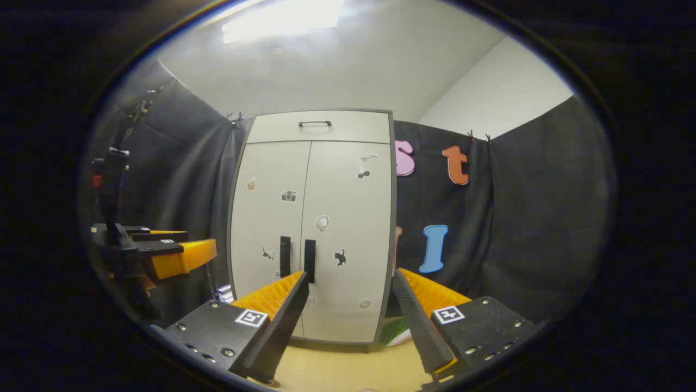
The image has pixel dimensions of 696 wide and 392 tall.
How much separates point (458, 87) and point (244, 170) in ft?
7.945

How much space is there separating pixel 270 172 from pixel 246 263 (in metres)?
0.348

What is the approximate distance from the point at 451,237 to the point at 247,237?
1009 mm

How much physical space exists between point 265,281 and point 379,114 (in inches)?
30.04

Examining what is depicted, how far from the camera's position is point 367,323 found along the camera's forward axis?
430mm

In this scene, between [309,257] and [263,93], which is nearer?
[309,257]

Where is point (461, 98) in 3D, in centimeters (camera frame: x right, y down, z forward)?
(129.8, -132.3, 136.6)

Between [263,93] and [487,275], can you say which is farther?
[263,93]

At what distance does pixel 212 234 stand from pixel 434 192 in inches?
52.24

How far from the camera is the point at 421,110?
224.4cm

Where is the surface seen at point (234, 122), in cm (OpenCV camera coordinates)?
(-84.5, -65.0, 96.9)

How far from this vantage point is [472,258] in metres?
0.848

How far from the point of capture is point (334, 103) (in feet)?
7.130

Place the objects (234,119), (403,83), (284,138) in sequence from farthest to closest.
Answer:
1. (403,83)
2. (234,119)
3. (284,138)

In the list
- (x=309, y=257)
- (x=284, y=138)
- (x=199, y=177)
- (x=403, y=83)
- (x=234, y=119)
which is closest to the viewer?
(x=309, y=257)

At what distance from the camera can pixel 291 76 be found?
61.21 inches

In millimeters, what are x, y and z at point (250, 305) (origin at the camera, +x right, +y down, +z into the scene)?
(-63, 77, 80)

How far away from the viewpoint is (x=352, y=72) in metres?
1.580

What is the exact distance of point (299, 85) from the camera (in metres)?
1.735

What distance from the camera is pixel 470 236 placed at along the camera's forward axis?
862mm

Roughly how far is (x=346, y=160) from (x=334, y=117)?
0.211 meters

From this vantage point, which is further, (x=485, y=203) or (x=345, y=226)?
(x=485, y=203)

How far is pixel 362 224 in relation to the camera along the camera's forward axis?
481mm
